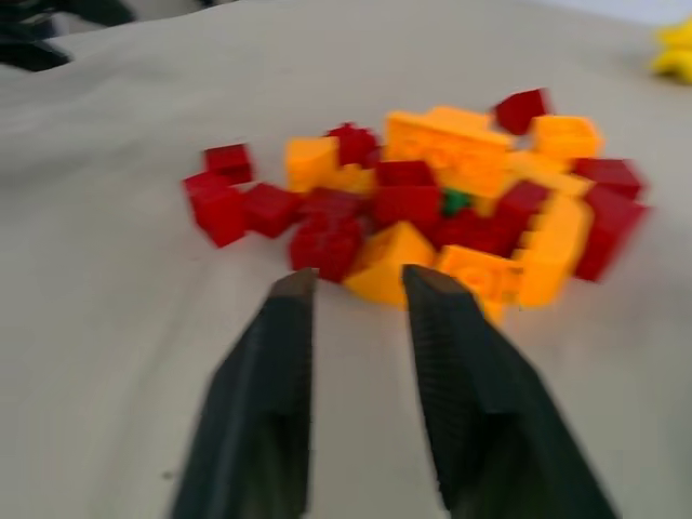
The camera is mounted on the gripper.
**Question:** When you look at this photo, can you tell me which of the two, the surface at column 498, row 301 or the surface at column 212, row 221, is positioned farther away from the camera that took it?
**Answer:** the surface at column 212, row 221

**Question:** How far apart, point to point, are the surface at column 212, row 221 and the surface at column 374, row 143?
**Answer:** 11.8 centimetres

**Question:** Find out if the surface at column 393, row 130 is farther than 10 centimetres from the camera
(yes/no)
**Answer:** yes

